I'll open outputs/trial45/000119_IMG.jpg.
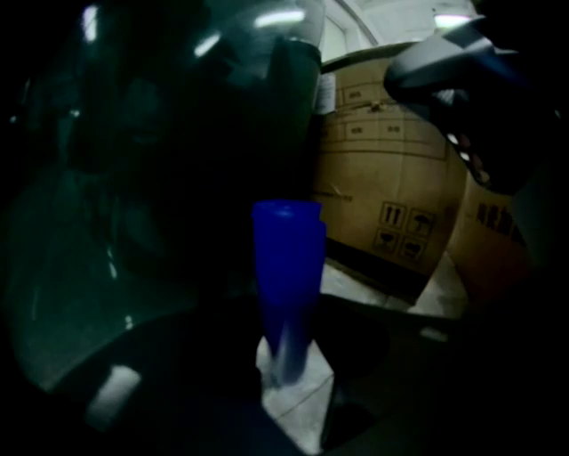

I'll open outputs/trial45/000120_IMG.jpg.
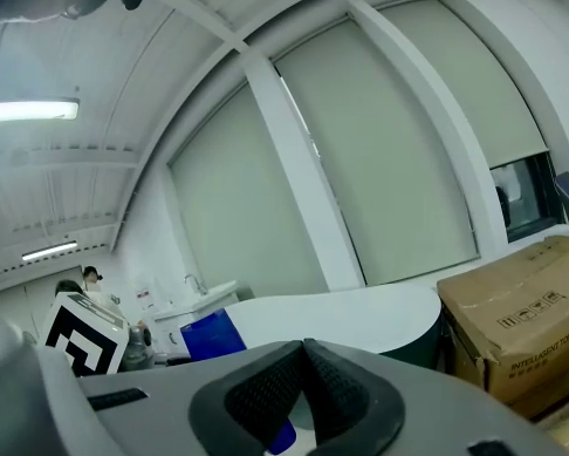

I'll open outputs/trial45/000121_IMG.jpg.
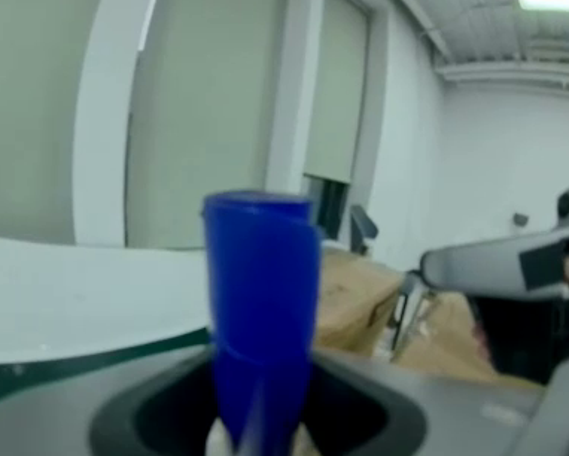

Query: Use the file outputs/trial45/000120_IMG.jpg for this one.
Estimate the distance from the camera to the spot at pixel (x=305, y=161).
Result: around 42.8 inches
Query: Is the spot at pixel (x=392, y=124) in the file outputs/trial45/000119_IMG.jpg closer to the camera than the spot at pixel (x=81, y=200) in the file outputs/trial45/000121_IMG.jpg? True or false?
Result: true
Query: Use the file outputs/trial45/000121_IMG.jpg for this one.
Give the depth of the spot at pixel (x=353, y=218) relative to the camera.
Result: around 51.1 inches
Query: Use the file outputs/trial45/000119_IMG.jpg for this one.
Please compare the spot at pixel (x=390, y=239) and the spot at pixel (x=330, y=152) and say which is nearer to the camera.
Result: the spot at pixel (x=390, y=239)
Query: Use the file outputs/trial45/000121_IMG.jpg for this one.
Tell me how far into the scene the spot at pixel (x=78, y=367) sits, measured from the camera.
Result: around 10.5 inches
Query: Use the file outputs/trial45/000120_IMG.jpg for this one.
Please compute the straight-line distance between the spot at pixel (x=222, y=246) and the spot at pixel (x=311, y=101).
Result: around 57.1 inches
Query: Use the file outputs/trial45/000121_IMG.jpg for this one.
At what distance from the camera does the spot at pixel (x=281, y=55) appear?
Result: around 46.3 inches
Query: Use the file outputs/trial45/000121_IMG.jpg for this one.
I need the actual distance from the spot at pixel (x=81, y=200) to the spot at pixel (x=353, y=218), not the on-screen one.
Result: around 52.8 inches
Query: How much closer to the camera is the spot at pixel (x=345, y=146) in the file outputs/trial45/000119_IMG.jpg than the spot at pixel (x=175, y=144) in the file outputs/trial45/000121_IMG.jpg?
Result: 29.4 inches
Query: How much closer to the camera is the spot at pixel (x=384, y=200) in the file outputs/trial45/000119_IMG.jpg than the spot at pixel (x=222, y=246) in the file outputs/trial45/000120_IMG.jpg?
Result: 58.7 inches
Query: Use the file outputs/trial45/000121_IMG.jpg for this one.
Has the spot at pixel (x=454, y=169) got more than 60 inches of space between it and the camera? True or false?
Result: true
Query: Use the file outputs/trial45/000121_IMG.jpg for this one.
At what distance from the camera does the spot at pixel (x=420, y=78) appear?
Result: around 74.0 inches
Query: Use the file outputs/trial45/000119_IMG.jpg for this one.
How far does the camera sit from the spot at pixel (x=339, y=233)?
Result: around 11.1 inches
